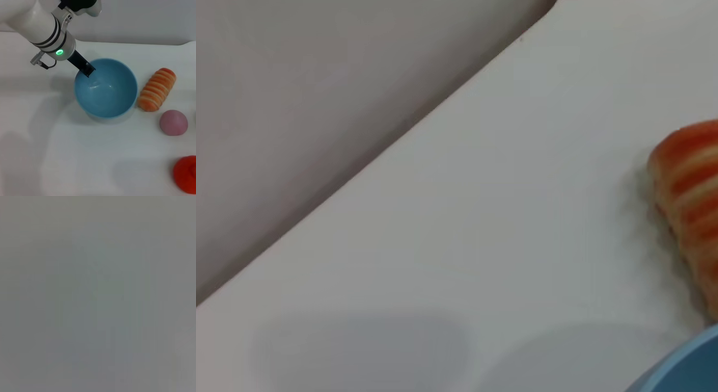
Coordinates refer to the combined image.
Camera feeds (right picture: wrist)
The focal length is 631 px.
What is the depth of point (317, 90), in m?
0.33
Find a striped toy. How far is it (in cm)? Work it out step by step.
Pixel: (711, 205)
Opposite edges: (696, 124), (696, 285)
Size in the image = 285 − 124 = 161 px
Actual size ≈ 8.0 cm
Distance from the camera = focal length × actual size / size in the image = 631 × 8.0 / 161 = 31.4 cm
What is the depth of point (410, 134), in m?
0.37
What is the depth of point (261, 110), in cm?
31.3
